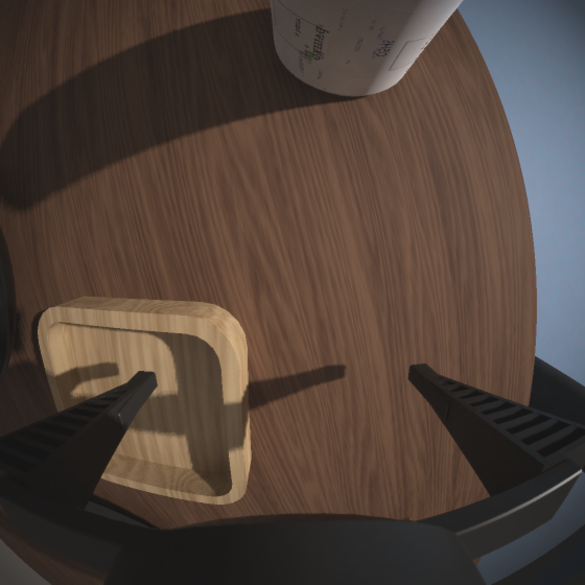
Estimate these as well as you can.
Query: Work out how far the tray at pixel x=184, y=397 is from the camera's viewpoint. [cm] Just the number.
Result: 14.0
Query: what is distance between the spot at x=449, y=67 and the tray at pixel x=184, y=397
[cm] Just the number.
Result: 22.6
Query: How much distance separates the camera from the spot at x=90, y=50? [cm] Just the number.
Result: 10.2
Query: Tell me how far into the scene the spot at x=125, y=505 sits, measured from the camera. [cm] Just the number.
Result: 16.7
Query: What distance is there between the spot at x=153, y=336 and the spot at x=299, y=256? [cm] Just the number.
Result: 8.1
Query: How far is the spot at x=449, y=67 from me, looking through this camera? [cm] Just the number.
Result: 10.7
